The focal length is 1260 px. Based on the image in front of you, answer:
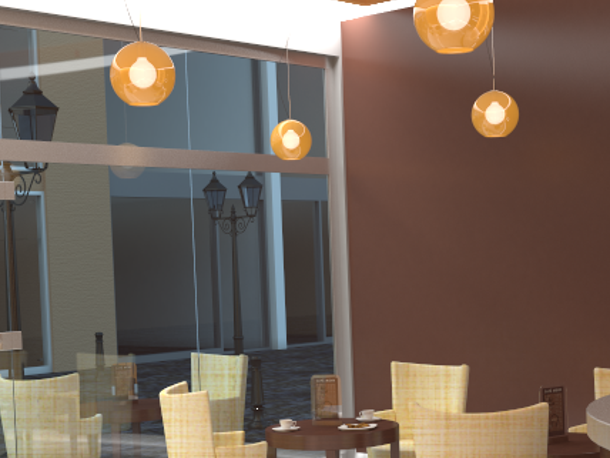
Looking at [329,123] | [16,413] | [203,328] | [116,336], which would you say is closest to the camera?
[16,413]

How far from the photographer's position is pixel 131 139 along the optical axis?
937 centimetres

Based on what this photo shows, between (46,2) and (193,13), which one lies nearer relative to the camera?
(46,2)

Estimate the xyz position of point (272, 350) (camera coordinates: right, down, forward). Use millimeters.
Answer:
(-261, 990, 10293)

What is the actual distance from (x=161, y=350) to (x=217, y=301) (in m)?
0.66

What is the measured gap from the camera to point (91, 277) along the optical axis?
9049 mm

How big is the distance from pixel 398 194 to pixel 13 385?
3.61m

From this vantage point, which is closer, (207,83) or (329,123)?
(207,83)

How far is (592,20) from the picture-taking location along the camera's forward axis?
9.13 meters

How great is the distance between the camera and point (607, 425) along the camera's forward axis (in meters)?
4.62

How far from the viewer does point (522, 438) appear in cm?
604

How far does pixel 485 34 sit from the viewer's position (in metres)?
4.65

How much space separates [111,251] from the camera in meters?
9.18

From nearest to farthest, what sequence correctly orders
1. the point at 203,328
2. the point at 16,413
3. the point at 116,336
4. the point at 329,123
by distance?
the point at 16,413 < the point at 116,336 < the point at 203,328 < the point at 329,123

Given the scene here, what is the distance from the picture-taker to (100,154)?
30.0 feet

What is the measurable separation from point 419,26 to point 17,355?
15.9 feet

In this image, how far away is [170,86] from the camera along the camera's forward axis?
19.4ft

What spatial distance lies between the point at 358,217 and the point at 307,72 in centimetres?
129

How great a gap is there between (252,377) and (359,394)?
3.76ft

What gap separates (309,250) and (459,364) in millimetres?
1619

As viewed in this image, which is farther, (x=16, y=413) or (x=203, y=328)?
(x=203, y=328)

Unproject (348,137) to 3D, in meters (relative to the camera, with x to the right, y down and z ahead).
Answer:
(0.38, -0.77, 10.89)

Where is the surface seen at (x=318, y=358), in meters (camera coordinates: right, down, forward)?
(0.12, 1.10, 10.68)
